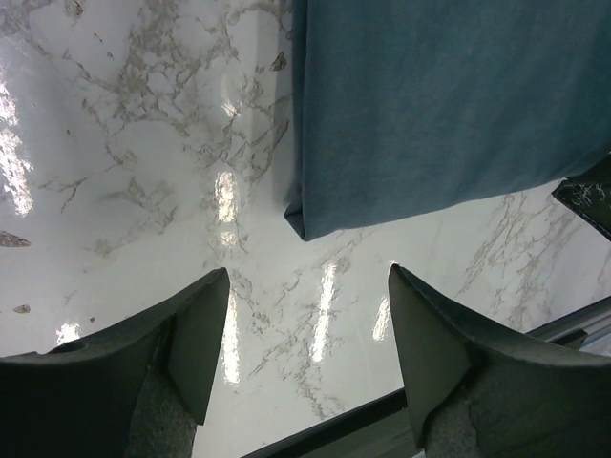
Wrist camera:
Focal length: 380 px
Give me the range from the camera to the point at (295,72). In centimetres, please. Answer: 16.2 centimetres
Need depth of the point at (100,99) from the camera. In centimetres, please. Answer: 13.4 centimetres
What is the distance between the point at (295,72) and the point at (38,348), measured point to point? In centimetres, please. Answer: 17.0 centimetres
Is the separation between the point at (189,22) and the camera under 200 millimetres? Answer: Yes
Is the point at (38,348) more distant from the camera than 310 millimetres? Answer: No
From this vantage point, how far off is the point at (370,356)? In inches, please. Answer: 12.1 inches
